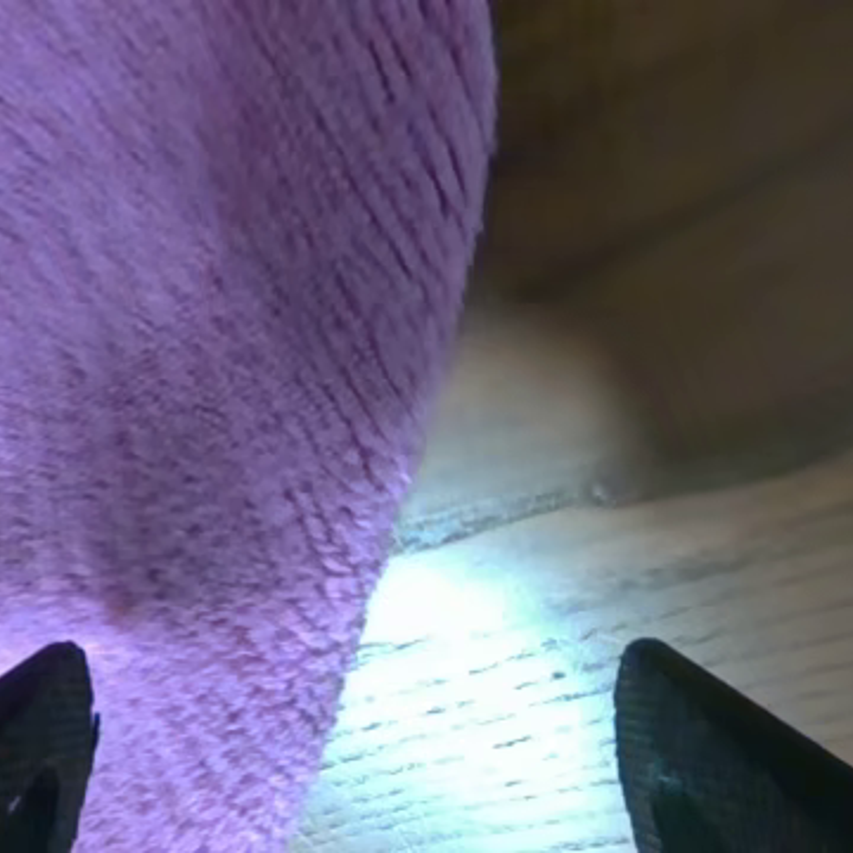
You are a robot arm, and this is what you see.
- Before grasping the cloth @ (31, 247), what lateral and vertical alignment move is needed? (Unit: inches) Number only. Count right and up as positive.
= -1.7, +1.9
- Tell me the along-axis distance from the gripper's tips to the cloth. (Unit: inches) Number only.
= 1.3
